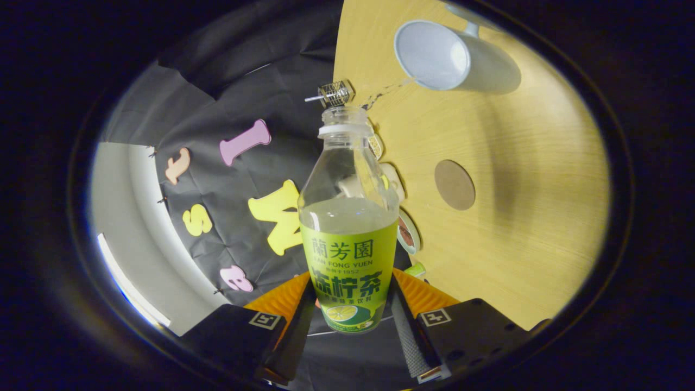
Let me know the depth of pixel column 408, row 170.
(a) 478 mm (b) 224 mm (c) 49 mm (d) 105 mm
(a) 478 mm
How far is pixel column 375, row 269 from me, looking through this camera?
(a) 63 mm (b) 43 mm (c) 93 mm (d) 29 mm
(c) 93 mm
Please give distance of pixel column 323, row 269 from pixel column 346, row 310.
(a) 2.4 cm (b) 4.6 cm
(b) 4.6 cm
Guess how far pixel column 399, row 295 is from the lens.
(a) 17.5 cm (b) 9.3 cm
(b) 9.3 cm
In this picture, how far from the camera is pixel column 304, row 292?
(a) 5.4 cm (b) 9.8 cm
(b) 9.8 cm
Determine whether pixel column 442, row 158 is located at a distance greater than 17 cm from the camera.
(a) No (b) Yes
(b) Yes
